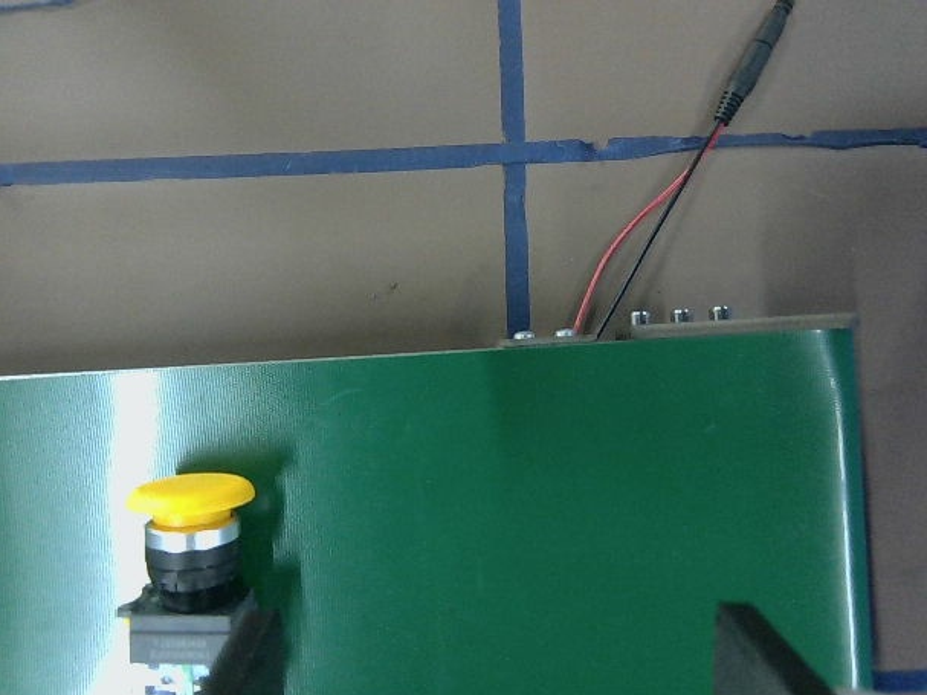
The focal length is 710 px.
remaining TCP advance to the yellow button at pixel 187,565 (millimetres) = 73
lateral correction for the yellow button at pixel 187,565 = left
